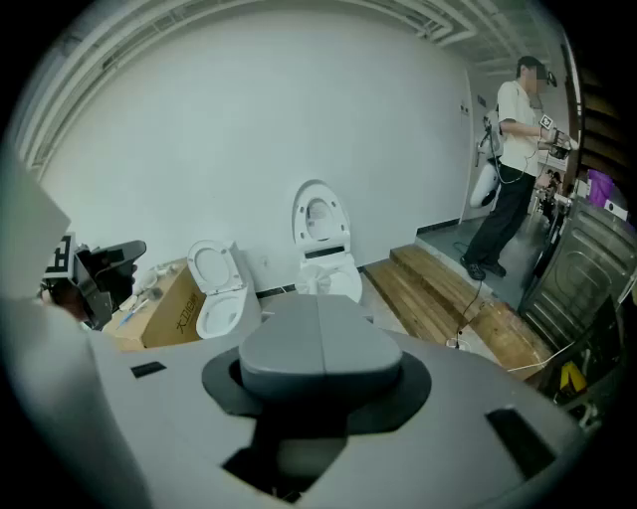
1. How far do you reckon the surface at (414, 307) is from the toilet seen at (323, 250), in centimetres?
86 cm
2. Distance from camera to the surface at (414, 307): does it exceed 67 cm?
yes
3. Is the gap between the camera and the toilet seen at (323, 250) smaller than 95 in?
yes
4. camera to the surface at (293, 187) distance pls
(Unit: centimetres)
106 cm
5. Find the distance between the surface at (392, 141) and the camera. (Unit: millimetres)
1027 mm
